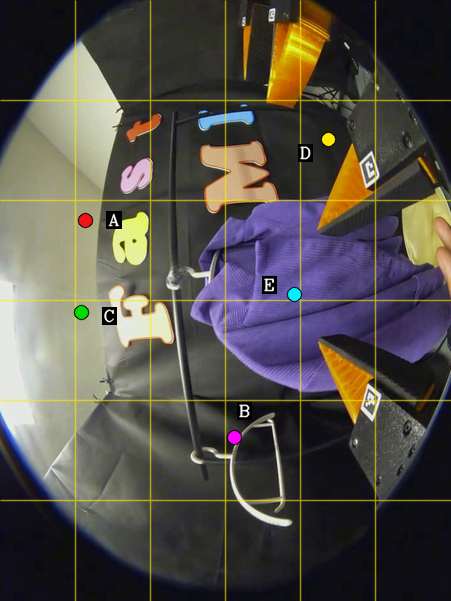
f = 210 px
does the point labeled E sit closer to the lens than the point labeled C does Yes.
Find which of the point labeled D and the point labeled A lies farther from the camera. point labeled A
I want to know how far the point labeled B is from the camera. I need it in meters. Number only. 0.488
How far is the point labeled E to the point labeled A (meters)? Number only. 2.190
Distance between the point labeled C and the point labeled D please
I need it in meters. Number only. 2.383
